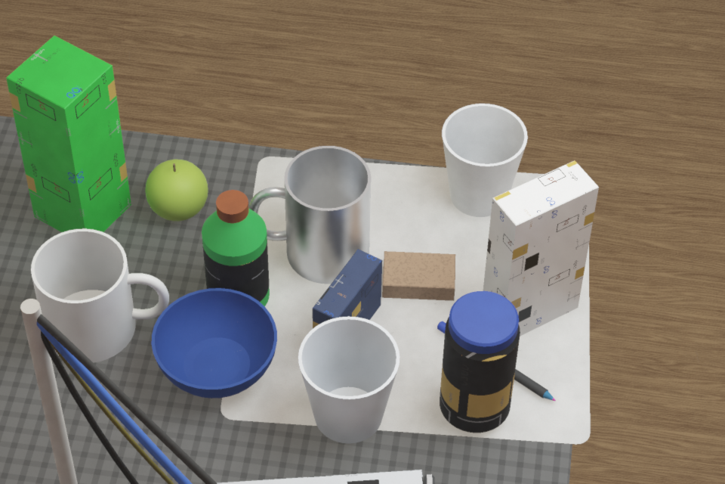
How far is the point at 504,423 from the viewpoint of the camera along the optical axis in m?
1.66

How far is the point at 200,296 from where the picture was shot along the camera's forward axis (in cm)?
170.2

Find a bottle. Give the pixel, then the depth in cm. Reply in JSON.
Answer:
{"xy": [236, 247], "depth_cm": 166.1}

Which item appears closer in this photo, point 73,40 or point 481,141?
point 481,141

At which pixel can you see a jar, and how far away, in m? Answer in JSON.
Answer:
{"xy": [479, 361], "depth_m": 1.563}

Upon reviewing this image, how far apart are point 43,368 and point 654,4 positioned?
200.0cm

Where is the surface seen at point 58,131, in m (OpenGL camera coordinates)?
(-0.287, 0.104, -1.671)

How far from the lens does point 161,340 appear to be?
1.68 metres

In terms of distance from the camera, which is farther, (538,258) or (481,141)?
(481,141)

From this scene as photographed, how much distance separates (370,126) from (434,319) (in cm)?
114.6

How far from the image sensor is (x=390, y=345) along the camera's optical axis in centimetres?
161.3

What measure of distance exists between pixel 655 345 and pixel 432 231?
34.07 inches

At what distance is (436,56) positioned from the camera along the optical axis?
2.96 metres

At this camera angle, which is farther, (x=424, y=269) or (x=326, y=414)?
(x=424, y=269)

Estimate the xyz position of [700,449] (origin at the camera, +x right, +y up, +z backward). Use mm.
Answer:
(471, -289, -2471)

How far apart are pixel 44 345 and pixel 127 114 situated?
166.7cm

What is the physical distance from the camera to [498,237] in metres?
1.62

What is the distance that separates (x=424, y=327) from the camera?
1.73 metres

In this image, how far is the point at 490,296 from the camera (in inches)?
62.28
